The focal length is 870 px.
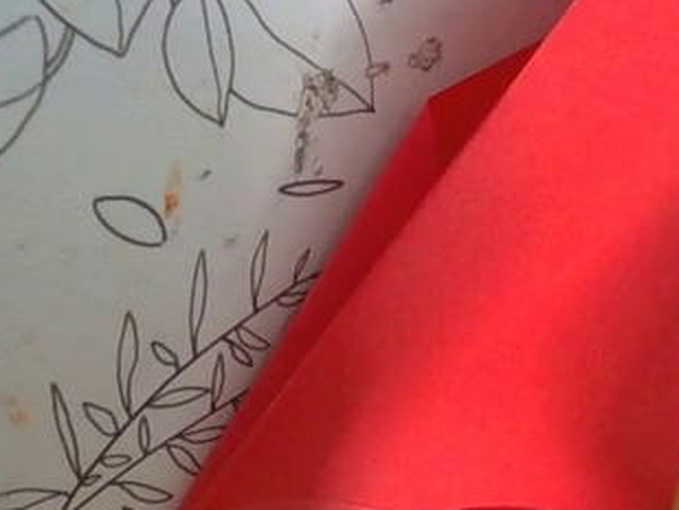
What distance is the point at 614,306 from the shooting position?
4.82 inches

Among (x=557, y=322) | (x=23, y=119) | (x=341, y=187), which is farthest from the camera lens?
(x=557, y=322)

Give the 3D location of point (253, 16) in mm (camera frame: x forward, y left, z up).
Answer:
(68, 7, 19)

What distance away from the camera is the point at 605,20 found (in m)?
0.101

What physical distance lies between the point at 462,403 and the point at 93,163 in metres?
0.059

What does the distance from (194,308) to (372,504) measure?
0.038 metres

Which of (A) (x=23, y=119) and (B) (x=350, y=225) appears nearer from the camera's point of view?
(A) (x=23, y=119)

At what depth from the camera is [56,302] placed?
0.064 meters

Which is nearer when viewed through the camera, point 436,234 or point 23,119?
point 23,119

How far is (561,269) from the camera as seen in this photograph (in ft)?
0.360

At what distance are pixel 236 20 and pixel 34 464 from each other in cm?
3.9

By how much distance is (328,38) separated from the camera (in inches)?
2.95

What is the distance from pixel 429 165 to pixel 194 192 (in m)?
0.029

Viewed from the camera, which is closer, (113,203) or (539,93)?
(113,203)

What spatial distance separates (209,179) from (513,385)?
0.057m

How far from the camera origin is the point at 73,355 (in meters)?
0.067

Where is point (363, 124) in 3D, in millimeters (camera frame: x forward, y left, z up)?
(82, -2, 12)

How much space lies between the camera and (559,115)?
0.100 metres

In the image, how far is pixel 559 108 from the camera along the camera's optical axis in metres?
0.099

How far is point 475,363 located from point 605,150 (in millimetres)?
31

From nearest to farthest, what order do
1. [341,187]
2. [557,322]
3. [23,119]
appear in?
[23,119], [341,187], [557,322]

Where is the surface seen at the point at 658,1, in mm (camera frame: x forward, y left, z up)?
(107, -39, 31)

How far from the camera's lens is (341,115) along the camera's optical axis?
7.9 cm
